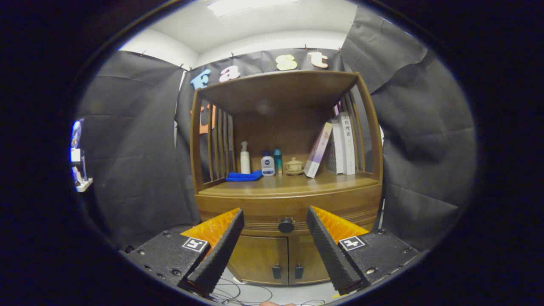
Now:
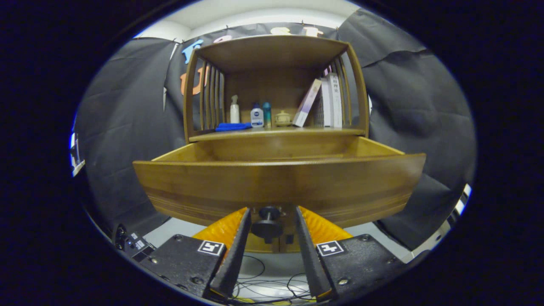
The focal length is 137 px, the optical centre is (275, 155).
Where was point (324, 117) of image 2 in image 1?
[337, 164]
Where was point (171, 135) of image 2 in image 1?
[182, 173]
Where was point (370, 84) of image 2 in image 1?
[381, 113]
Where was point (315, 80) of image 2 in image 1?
[326, 124]
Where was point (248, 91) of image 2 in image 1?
[258, 133]
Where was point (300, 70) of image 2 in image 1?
[310, 109]
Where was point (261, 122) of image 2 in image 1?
[272, 171]
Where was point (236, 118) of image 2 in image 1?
[246, 167]
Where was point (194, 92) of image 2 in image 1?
[202, 131]
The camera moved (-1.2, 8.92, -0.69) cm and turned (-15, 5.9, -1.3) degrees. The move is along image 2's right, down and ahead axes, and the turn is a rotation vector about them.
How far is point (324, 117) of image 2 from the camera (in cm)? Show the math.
Same point in image 1: (337, 164)
Lens distortion: too large to triangulate
Depth by eye ≈ 50.7 cm
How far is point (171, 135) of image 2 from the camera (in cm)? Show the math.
Same point in image 1: (182, 173)
Lens distortion: too large to triangulate
Depth by eye ≈ 91.8 cm
